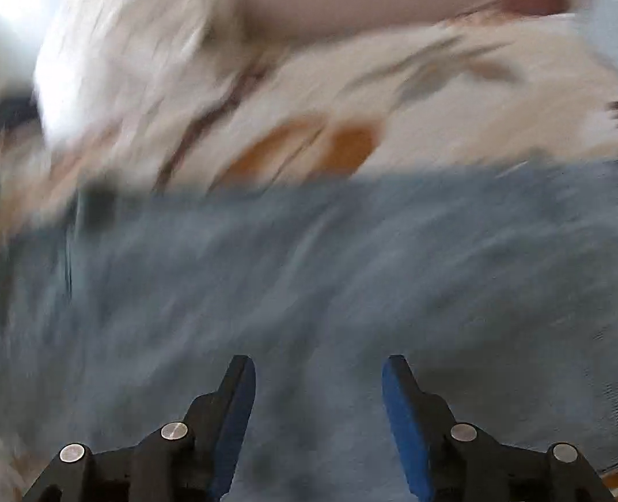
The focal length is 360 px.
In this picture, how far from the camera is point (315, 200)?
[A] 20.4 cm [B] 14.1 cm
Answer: A
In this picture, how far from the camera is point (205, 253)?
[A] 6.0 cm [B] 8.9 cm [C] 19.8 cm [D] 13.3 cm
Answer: C
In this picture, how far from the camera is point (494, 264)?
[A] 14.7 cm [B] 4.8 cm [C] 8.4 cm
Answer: A
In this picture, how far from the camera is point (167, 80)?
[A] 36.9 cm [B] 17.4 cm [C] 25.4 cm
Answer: A
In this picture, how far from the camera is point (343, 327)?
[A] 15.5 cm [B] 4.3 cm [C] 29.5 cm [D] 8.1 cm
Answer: A
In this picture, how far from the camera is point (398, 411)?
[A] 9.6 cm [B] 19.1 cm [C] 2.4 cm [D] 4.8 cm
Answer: A
